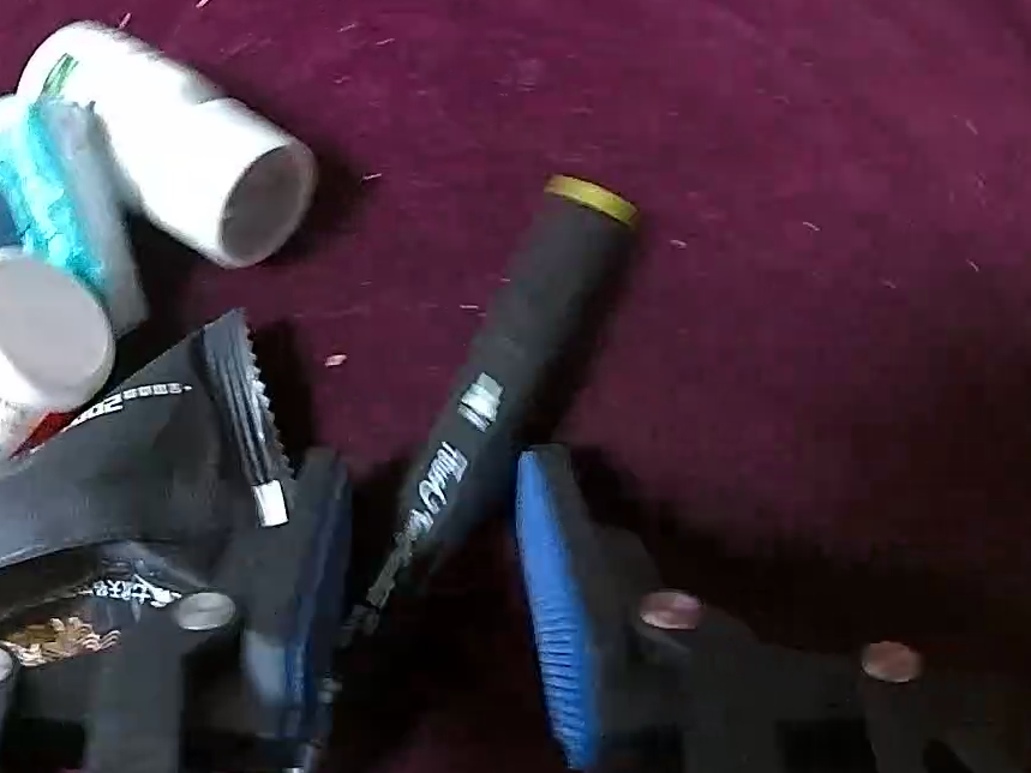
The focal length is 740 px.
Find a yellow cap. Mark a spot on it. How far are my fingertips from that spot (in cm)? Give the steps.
Where the fingertips would meet: at (435, 494), depth: about 12.9 cm
Yellow cap: at (563, 186), depth: about 14.7 cm
Ahead = object depth - fingertip depth = 14.7 - 12.9 = 1.8 cm
Right of the fingertips: about 2.6 cm
Down from the fingertips: about -5.7 cm
Distance = sqrt(ahead^2 + right^2 + down^2) = sqrt(1.8^2 + 2.6^2 + (-5.7)^2) = 6.5 cm
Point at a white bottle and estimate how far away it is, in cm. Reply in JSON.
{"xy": [23, 342], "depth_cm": 11.9}
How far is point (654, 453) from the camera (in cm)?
12.5
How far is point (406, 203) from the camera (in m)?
0.16
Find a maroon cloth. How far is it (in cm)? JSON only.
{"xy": [963, 359], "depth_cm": 11.7}
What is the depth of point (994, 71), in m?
0.14
